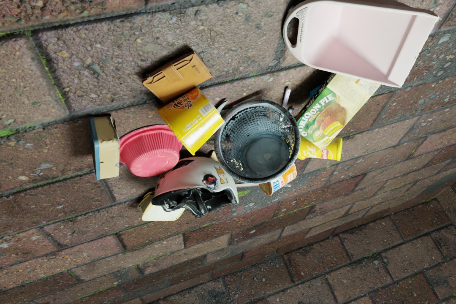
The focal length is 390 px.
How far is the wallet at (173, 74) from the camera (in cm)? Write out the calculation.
Endpoints: (150, 91), (202, 61)
True size ~ 13.1 cm
Size in pixels = sqrt((202 - 150)**2 + (91 - 61)**2) = 60 px
Distance = focal length * true size / size in pixels = 390 * 13.1 / 60 = 85.2 cm
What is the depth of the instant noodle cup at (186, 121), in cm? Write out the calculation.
Endpoints: (173, 100), (207, 140)
True size ~ 12.4 cm
Size in pixels = sqrt((207 - 173)**2 + (140 - 100)**2) = 52 px
Distance = focal length * true size / size in pixels = 390 * 12.4 / 52 = 93.0 cm
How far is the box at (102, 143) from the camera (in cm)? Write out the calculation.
Endpoints: (102, 114), (109, 178)
True size ~ 15.2 cm
Size in pixels = sqrt((109 - 102)**2 + (178 - 114)**2) = 64 px
Distance = focal length * true size / size in pixels = 390 * 15.2 / 64 = 92.6 cm
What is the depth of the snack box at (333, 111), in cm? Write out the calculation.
Endpoints: (359, 79), (306, 139)
True size ~ 22.1 cm
Size in pixels = sqrt((359 - 306)**2 + (139 - 79)**2) = 80 px
Distance = focal length * true size / size in pixels = 390 * 22.1 / 80 = 107.7 cm
